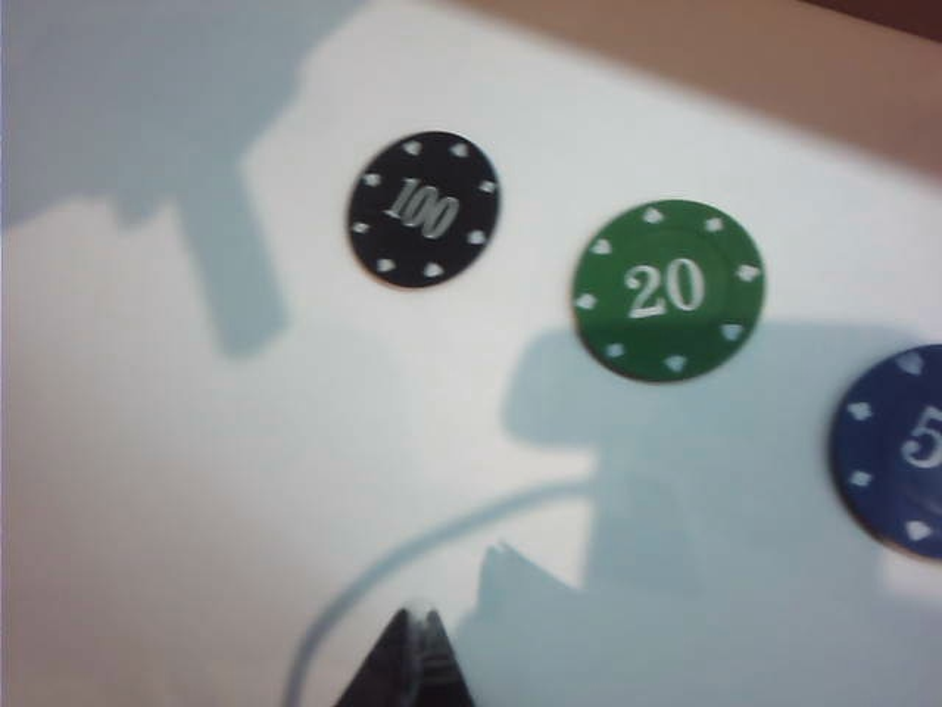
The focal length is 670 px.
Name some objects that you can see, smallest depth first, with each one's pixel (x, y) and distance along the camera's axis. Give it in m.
- blue poker chip: [886, 430]; 0.123 m
- green poker chip: [666, 290]; 0.140 m
- black poker chip: [421, 211]; 0.159 m

